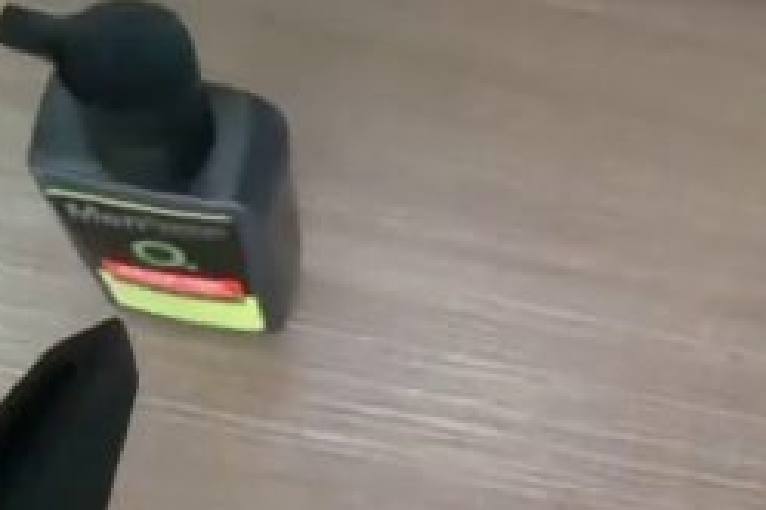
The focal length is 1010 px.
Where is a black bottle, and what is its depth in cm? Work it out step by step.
Pixel: (155, 143)
Endpoints: (34, 178), (289, 154)
Span in the image = √((289 - 34)² + (178 - 154)²) = 256 px
Actual span ≈ 6.7 cm
Depth = focal length × actual span / span in the image = 1010 × 6.7 / 256 = 26.4 cm
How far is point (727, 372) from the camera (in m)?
0.370
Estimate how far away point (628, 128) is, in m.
0.392
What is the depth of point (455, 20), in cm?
39.7
